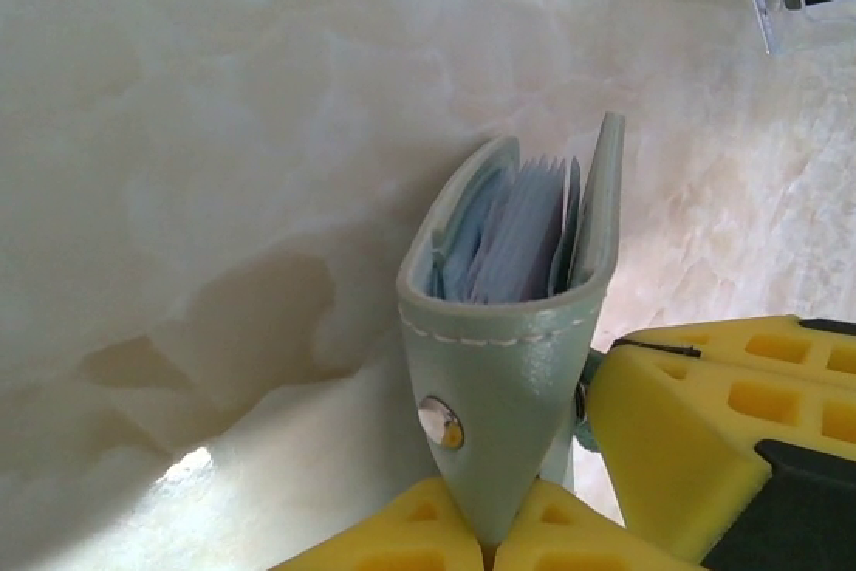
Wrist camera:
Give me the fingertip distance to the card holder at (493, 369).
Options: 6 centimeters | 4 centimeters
4 centimeters

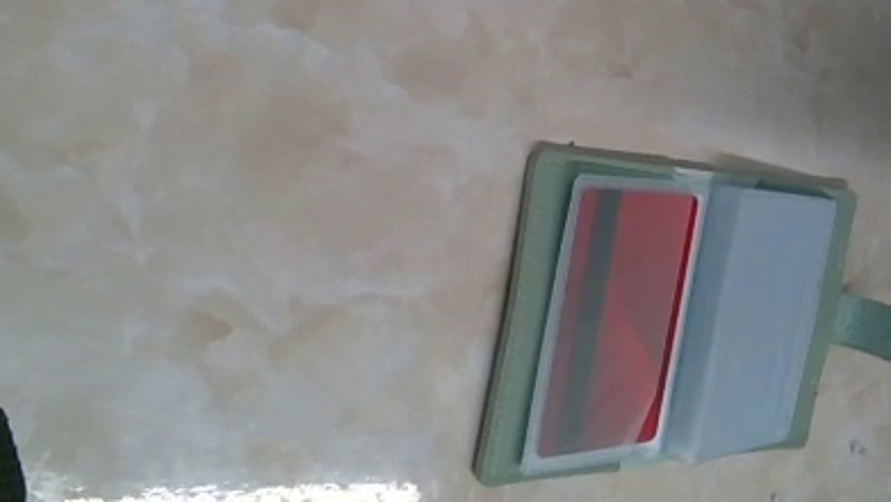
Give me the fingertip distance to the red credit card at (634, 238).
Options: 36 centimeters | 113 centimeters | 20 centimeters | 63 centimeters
20 centimeters

